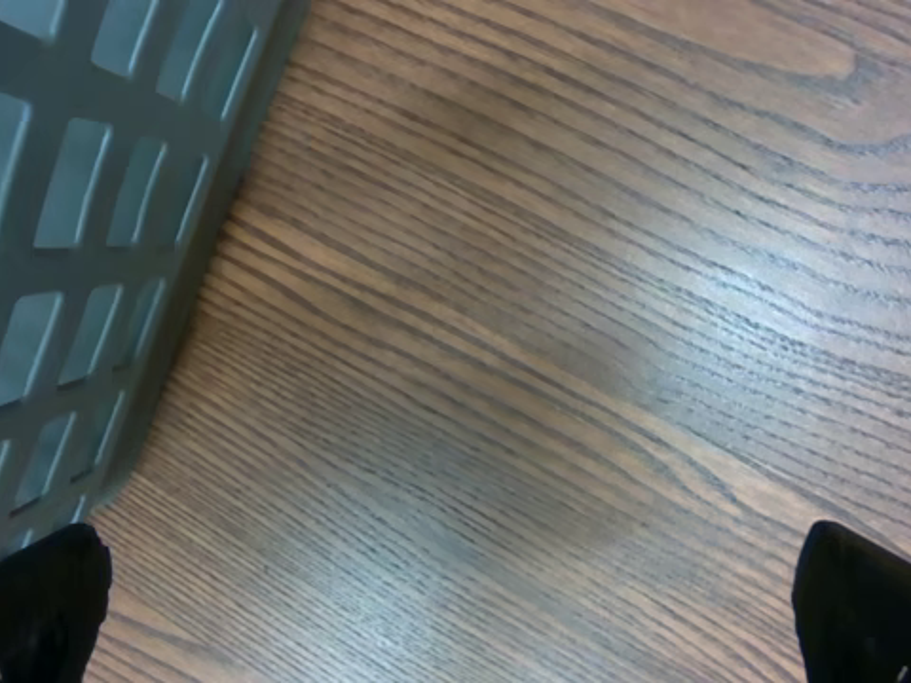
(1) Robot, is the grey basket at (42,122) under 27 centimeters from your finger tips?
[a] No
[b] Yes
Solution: b
